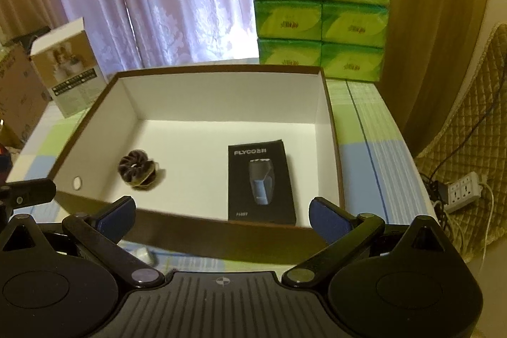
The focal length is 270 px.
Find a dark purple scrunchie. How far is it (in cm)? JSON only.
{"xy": [136, 169], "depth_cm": 38.1}
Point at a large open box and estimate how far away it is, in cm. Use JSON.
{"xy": [219, 99], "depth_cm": 44.0}
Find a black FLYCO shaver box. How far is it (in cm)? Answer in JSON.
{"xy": [260, 180], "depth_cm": 32.9}
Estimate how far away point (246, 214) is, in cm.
30.0
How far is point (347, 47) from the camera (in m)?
0.459
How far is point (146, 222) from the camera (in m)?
0.259
